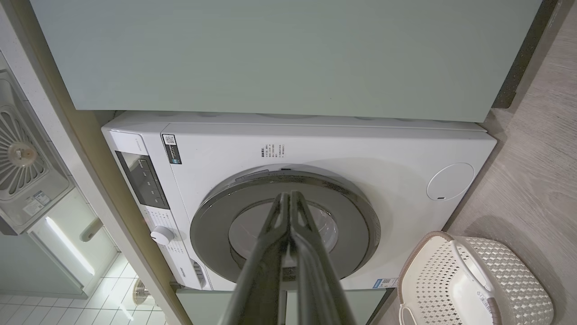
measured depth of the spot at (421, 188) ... 512 millimeters
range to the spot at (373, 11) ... 320 millimeters
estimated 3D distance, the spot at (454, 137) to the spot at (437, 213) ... 223 millimeters
